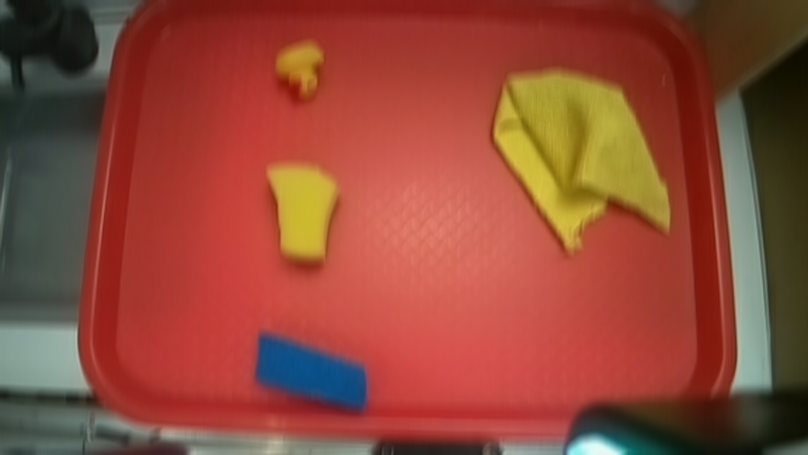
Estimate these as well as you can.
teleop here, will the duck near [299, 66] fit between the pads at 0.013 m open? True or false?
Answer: false
